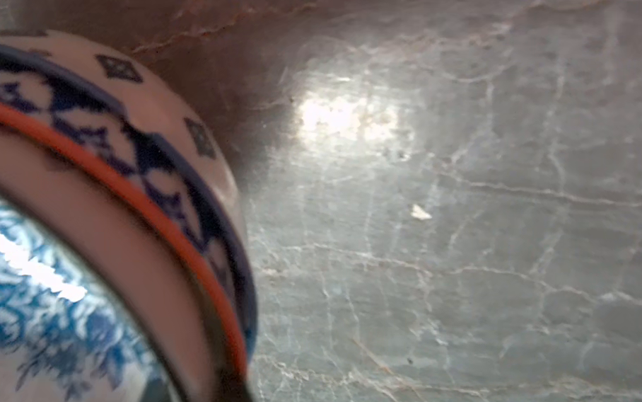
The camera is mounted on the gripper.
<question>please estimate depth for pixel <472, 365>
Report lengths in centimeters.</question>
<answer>19.9 cm</answer>
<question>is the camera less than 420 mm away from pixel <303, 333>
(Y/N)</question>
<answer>Y</answer>
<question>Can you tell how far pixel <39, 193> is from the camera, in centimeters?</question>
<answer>6.1 cm</answer>
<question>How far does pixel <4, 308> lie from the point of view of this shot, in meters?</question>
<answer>0.129 m</answer>
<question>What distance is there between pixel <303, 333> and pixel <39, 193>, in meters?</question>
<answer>0.149 m</answer>
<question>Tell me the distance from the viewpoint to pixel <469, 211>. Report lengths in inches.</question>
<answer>6.3 in</answer>
